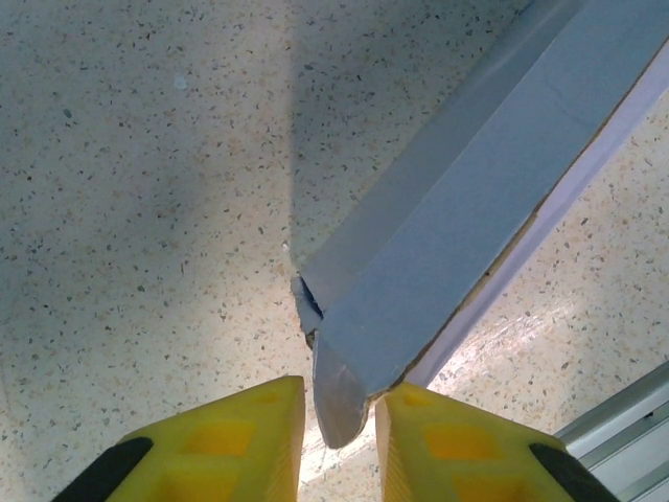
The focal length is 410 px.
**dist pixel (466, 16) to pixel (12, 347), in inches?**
approx 12.5 inches

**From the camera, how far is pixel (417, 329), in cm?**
Approximately 8.8 centimeters.

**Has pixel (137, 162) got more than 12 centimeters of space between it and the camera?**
yes

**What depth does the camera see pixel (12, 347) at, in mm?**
It's 218 millimeters away.

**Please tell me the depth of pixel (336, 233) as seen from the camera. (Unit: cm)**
I'd estimate 22.5 centimeters.

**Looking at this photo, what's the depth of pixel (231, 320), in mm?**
Pixel (231, 320) sits about 226 millimeters away.

